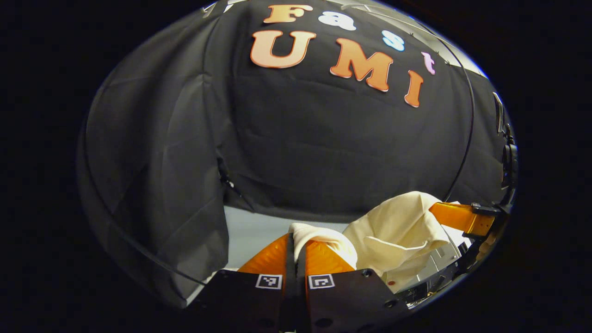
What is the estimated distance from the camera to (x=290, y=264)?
85 mm

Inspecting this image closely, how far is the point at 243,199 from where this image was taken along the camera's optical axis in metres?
0.97

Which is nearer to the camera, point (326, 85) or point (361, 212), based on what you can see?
point (326, 85)

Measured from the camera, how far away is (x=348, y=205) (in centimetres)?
103.4

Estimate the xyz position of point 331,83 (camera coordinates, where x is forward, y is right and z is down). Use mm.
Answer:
(634, 183, -498)

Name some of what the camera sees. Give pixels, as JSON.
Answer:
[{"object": "cream shirt", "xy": [397, 231]}]

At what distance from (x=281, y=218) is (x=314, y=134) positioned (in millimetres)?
681

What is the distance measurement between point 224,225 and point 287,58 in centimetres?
112.2

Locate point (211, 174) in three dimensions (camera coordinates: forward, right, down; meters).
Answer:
(0.726, -0.469, 0.041)

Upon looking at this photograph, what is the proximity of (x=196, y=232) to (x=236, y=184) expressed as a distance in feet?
1.51

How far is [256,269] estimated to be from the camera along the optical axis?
2.97 inches

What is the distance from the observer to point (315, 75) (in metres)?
0.61

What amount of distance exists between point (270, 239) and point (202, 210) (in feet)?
1.51

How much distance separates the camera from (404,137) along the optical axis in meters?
0.73

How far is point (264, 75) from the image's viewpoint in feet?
1.96

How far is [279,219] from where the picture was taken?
0.99 m

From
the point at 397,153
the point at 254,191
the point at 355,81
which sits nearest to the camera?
the point at 355,81

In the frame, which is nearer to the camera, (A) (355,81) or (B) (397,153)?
(A) (355,81)
